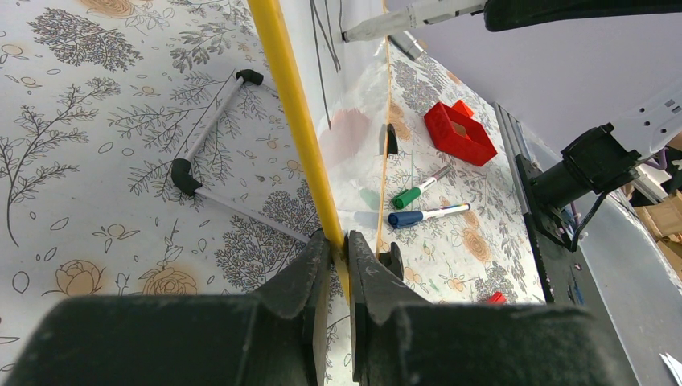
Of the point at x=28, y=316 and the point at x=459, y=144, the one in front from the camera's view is the point at x=28, y=316.
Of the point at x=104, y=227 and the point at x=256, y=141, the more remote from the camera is the point at x=256, y=141.
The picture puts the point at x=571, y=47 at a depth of 70.6 cm.
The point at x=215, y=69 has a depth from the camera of 30.2 cm.
